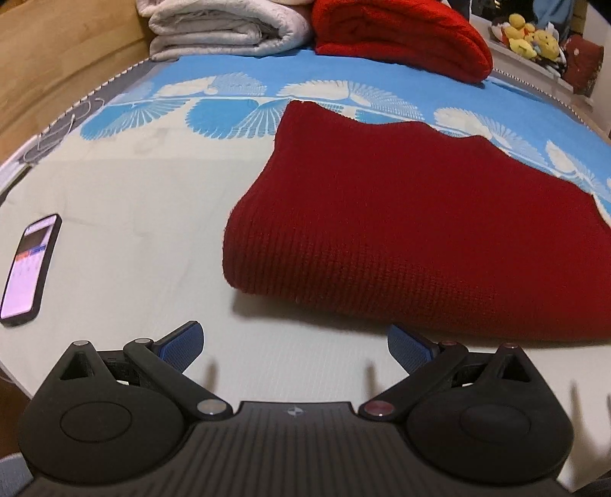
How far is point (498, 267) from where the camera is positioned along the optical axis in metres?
0.19

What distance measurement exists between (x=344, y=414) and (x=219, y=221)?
25.2 centimetres

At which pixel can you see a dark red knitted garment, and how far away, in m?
(412, 225), 0.202 m

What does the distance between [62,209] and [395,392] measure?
0.45 meters

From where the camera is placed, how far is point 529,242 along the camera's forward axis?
0.663ft

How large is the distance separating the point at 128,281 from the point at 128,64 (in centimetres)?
94.6

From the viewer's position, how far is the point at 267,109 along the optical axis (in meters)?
0.44

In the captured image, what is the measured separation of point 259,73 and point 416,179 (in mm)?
539

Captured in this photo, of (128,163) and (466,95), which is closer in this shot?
(128,163)

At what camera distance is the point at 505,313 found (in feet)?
0.57

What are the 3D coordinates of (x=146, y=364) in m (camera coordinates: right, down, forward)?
(-0.049, 0.034, 0.077)

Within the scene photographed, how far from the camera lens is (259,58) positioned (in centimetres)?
67.4

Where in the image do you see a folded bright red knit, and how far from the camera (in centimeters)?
(401,34), 60.5 centimeters

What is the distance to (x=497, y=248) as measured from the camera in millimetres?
196

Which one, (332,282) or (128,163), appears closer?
(332,282)

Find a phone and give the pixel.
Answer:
[30,268]

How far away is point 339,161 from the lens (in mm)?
243

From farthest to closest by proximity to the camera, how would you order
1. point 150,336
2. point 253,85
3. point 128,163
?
1. point 253,85
2. point 128,163
3. point 150,336

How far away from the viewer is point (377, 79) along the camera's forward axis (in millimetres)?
578

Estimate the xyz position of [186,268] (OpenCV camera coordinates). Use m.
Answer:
(-0.103, 0.011, 0.247)
